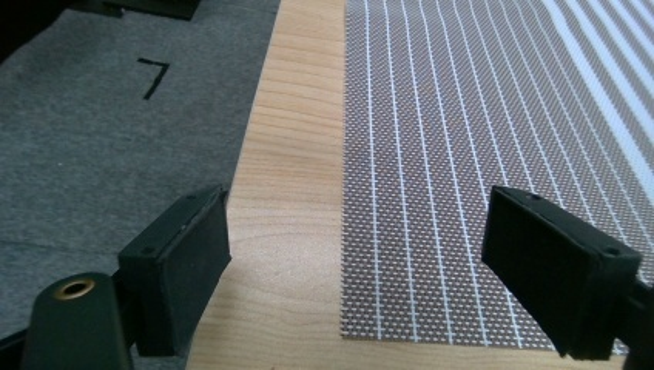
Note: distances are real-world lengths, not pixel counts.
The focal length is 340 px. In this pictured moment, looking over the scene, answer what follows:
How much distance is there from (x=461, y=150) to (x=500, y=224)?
77mm

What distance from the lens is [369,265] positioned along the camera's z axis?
0.124 metres

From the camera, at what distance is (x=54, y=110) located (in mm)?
888

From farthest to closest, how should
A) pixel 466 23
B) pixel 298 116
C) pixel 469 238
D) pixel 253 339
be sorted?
pixel 466 23 → pixel 298 116 → pixel 469 238 → pixel 253 339

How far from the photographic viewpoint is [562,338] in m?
0.070

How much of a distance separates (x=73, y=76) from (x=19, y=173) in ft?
1.101

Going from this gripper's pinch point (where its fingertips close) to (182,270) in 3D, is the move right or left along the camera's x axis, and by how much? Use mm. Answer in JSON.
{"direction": "left", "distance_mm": 40}

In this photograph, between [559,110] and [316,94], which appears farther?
[559,110]

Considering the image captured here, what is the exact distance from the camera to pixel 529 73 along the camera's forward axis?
20.2cm

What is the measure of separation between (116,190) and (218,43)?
23.83 inches

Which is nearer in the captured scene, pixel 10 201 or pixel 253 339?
pixel 253 339

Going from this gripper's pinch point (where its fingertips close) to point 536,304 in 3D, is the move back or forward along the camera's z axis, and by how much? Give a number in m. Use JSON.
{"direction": "back", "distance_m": 0.035}

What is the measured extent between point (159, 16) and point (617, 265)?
1.398 metres

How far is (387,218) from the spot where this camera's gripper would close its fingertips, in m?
0.027

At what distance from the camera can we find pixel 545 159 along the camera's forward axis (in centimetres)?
16.6

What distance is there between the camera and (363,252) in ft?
0.416

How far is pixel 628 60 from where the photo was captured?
228 millimetres

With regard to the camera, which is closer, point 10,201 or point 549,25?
point 549,25

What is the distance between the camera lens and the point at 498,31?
22.2 cm

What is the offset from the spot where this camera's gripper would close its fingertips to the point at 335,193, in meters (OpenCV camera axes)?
(-0.006, -0.004, 0.025)

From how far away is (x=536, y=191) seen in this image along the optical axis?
0.507ft

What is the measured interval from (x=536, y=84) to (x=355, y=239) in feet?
0.511

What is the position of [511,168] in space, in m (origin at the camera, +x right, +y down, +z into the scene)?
(0.088, -0.008, 0.159)

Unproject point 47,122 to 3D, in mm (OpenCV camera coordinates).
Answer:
(-731, -164, 867)

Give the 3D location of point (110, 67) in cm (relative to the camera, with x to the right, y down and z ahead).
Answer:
(-65.2, -35.6, 99.8)

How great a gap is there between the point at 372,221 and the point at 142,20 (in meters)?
1.313

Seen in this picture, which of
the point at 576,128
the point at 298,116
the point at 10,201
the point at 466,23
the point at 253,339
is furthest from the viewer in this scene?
the point at 10,201
